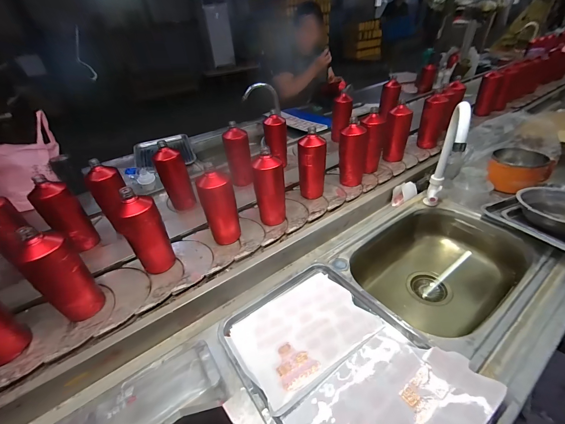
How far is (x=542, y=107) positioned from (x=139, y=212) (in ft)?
8.043

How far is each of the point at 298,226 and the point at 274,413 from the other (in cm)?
43.4

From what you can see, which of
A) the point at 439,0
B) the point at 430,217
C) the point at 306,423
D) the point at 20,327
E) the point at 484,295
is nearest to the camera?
the point at 306,423

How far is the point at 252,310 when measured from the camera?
0.556 meters

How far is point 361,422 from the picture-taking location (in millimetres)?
397

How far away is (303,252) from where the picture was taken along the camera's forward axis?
71.2 cm

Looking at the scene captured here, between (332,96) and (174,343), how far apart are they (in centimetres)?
156.1

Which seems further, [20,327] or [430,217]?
[430,217]

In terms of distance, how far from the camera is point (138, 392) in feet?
1.370

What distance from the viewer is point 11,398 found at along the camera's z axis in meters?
0.430

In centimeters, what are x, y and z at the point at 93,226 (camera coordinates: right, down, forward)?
(-55.3, 4.2, 78.0)

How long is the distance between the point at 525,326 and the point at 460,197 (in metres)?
0.420

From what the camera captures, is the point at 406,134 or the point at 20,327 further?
the point at 406,134

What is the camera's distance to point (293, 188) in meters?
0.908

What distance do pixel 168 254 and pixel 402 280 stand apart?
64.3 cm

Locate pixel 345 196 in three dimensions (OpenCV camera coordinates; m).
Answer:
(0.199, -0.050, 0.840)

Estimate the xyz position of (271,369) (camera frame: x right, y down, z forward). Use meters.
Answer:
(-0.019, 0.271, 0.456)

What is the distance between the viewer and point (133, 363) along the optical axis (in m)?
0.537

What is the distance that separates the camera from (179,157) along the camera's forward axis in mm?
805

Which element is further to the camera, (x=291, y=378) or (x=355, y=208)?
(x=355, y=208)

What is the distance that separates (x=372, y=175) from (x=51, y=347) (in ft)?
3.130

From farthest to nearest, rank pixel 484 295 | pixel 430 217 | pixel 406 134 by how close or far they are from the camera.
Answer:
pixel 406 134, pixel 430 217, pixel 484 295

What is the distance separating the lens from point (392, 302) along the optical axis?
0.762 m
